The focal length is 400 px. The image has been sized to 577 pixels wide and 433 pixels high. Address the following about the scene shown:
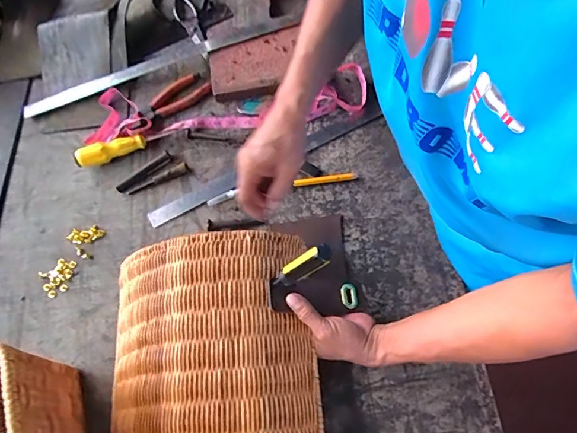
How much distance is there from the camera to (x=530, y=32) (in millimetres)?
207

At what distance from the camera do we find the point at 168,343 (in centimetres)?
43.9

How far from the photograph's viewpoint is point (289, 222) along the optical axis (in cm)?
58.7

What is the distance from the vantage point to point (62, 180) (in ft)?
2.144

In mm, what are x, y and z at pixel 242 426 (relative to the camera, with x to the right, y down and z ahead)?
(-47, 216, 392)

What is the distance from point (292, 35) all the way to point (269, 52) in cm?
4.9

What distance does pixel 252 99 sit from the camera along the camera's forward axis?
695 millimetres

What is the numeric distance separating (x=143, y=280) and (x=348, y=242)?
0.906 feet

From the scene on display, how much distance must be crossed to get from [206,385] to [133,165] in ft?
1.259

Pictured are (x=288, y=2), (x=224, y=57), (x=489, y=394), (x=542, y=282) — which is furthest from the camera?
(x=288, y=2)

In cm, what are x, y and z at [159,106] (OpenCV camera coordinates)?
(-20.9, -17.7, 69.6)

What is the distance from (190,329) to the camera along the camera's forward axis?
43.8 centimetres

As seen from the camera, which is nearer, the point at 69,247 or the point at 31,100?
the point at 69,247

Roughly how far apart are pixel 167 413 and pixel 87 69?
0.602 meters

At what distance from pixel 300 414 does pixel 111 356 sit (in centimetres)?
26.9

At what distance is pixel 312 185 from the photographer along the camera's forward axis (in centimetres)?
61.4

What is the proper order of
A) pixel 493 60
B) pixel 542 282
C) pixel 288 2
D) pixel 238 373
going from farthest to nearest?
pixel 288 2, pixel 238 373, pixel 542 282, pixel 493 60

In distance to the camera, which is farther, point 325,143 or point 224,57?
point 224,57

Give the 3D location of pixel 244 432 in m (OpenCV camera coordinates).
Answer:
(-0.045, 0.221, 0.390)

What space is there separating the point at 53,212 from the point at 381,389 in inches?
21.26

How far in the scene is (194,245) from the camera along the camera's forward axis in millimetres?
485

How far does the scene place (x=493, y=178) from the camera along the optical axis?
0.275 m

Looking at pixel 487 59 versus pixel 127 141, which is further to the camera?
pixel 127 141
